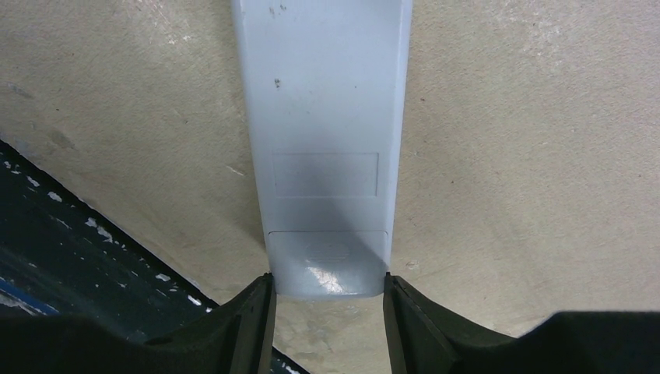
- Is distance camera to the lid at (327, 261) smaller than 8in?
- Yes
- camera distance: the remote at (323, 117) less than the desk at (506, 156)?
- Yes
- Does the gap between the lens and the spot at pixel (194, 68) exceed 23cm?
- No
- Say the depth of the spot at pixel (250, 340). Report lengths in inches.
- 4in
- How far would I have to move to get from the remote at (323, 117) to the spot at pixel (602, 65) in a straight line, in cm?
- 10cm
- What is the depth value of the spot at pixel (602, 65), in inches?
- 5in
